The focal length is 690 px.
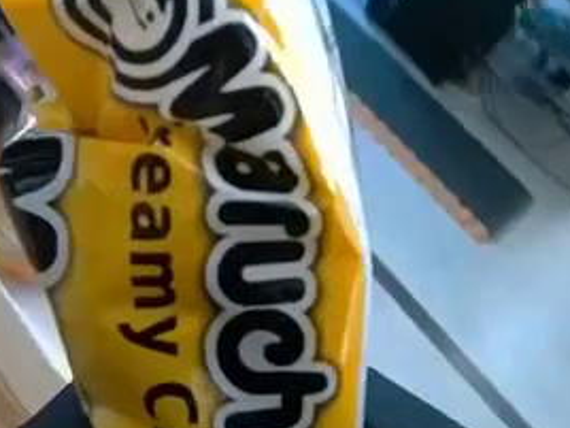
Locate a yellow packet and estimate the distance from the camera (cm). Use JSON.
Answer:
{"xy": [205, 277], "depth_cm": 6.4}

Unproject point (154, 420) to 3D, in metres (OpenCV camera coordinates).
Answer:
(-0.013, 0.020, 0.066)

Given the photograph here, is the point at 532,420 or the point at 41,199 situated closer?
the point at 41,199

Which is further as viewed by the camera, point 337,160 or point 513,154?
point 513,154

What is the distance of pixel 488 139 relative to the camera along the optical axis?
2.797 m

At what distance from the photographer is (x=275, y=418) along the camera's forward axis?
0.068 m

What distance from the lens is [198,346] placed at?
0.065 meters

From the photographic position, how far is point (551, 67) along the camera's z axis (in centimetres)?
338.9

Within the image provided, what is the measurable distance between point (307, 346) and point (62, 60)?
0.116ft

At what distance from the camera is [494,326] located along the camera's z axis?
2.094 m

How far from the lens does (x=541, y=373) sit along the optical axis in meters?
2.067

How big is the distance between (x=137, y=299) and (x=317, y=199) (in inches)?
0.76

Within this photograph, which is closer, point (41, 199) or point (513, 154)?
point (41, 199)

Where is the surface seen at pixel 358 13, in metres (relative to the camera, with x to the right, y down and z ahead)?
(0.275, -0.792, 2.901)

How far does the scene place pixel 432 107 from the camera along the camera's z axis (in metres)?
2.722

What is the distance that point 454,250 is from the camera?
87.59 inches

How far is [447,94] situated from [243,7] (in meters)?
2.907

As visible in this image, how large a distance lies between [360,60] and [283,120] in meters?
2.671
